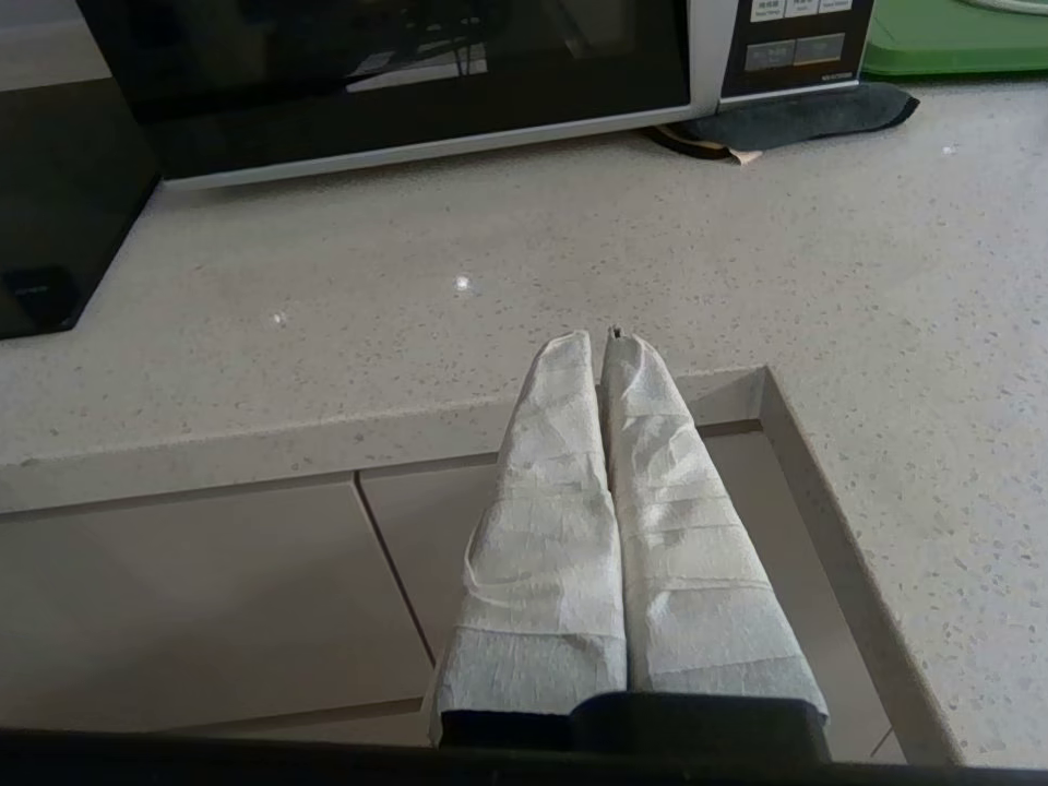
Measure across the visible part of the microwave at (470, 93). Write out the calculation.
Physical span ≈ 43.5 cm
Endpoints: (123, 93), (787, 93)
Span in pixels = 787 − 123 = 664 px
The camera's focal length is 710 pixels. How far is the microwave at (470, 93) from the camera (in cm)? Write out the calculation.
Depth = focal length × physical span ÷ span in pixels = 710 × 43.5 ÷ 664 = 46.5 cm
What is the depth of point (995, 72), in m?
0.55
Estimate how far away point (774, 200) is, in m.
0.45
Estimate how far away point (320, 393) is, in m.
0.36
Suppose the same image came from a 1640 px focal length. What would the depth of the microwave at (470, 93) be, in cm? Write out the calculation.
Depth = focal length × physical span ÷ span in pixels = 1640 × 43.5 ÷ 664 = 107.4 cm
